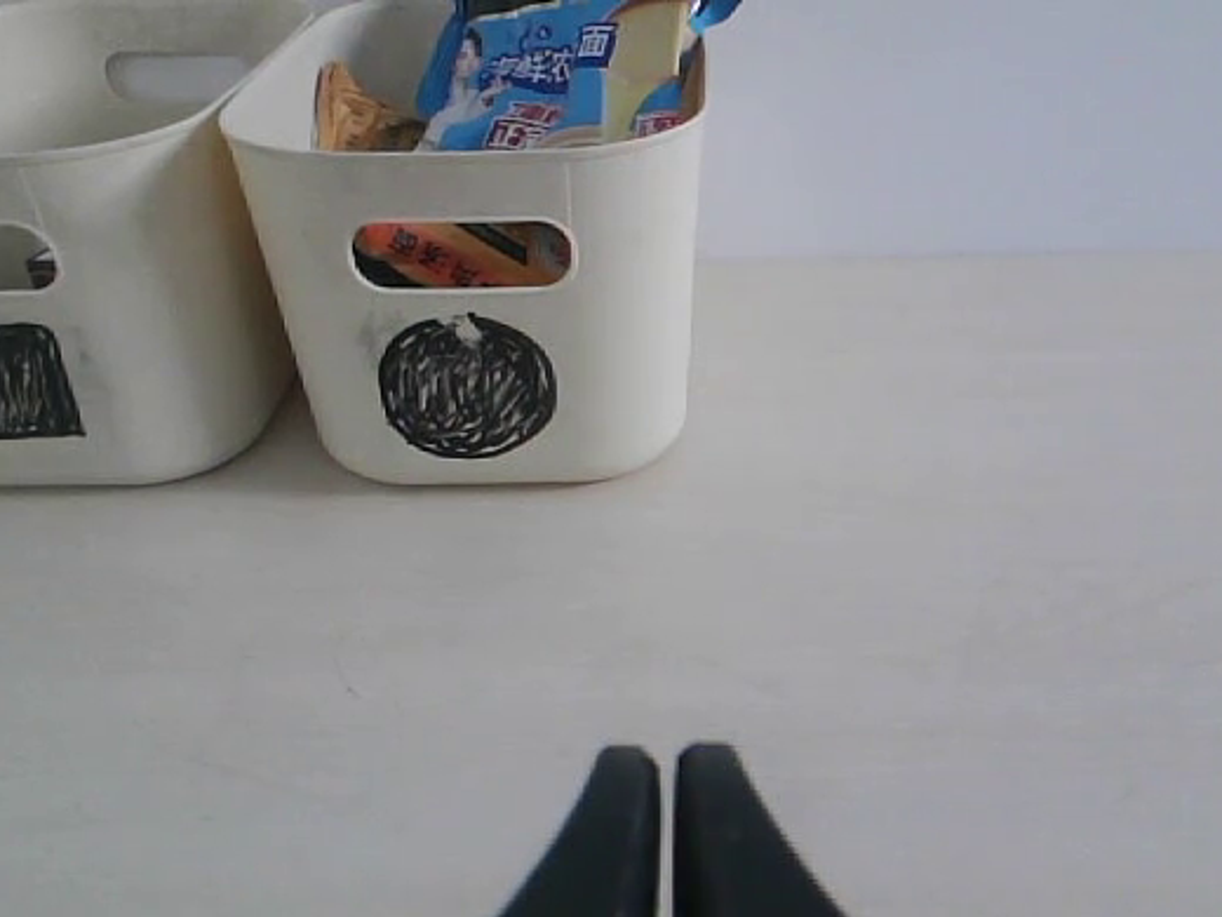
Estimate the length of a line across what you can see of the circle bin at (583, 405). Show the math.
True span ≈ 15.6 cm
Opposite edges: (264, 243), (694, 243)
Span in pixels = 694 - 264 = 430 px
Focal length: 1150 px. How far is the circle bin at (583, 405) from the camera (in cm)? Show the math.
Depth = focal length · true span / span in pixels = 1150 · 15.6 / 430 = 41.7 cm
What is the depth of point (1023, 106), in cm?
60.9
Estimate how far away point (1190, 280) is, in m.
0.627
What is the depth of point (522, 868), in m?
0.323
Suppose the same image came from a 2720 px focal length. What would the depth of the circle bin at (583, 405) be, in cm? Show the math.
Depth = focal length · true span / span in pixels = 2720 · 15.6 / 430 = 98.7 cm
